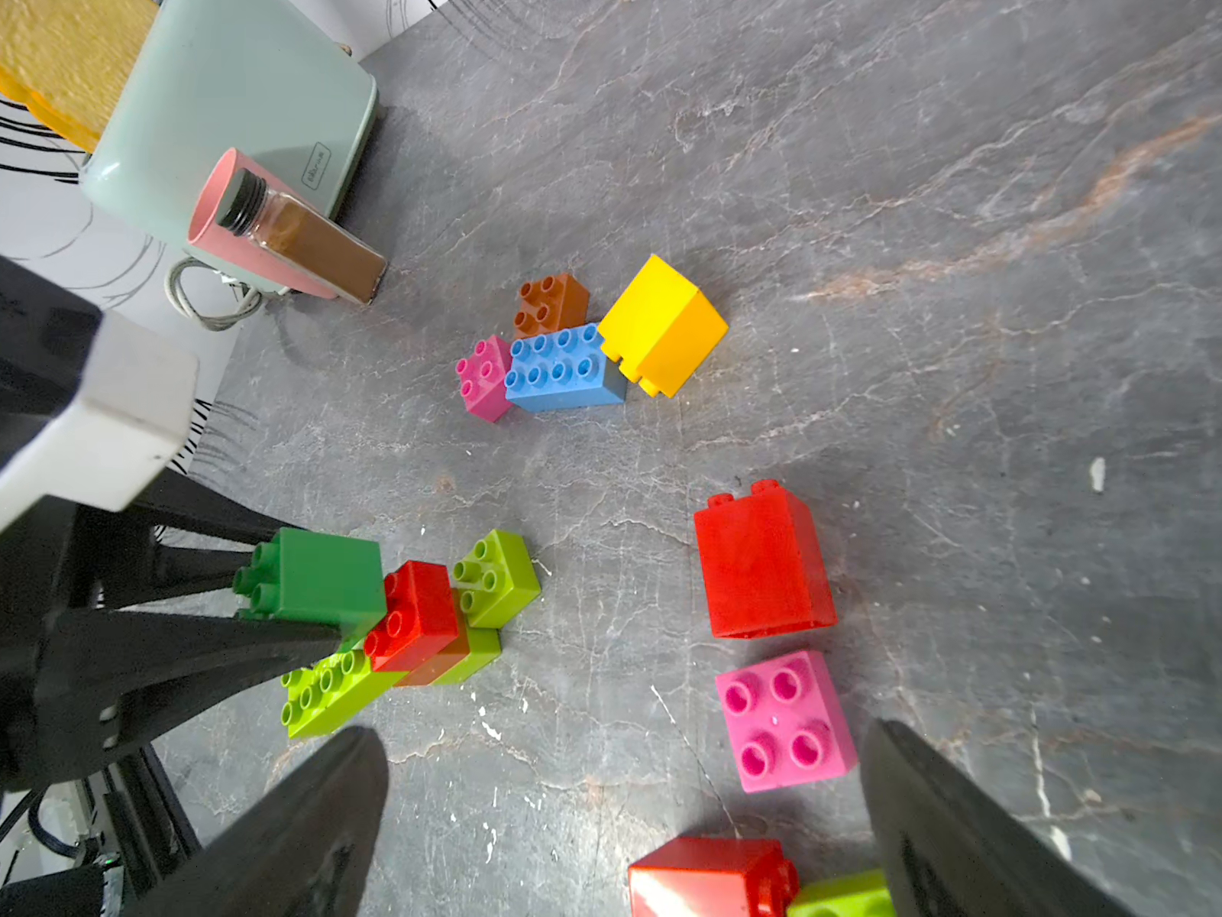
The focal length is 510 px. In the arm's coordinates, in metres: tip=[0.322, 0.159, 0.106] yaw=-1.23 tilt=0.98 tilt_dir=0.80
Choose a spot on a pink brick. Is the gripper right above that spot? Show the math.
Pink brick: at (786, 717)
Going straight down, the gripper lands at: (768, 721)
Offset right in the picture ~ 0.006 m
Offset up in the picture ~ 0.001 m
Picture right, in the arm's axes = (cos(yaw), sin(yaw)) = (cos(-1.23), sin(-1.23)) = (0.334, -0.942)
Picture up, in the arm's axes = (-sin(yaw), cos(yaw)) = (0.942, 0.334)
Move = offset right * picture right + offset up * picture up = 0.006 * (0.334, -0.942) + 0.001 * (0.942, 0.334) = (0.003, -0.005) m
Goal = tip + move = (0.322, 0.159) + (0.003, -0.005) = (0.325, 0.154) m
Length of the move = sqrt(0.003**2 + (-0.005)**2) = 0.006 m
Lined up (within 0.02 m)? 0.006 < 0.02, so yes
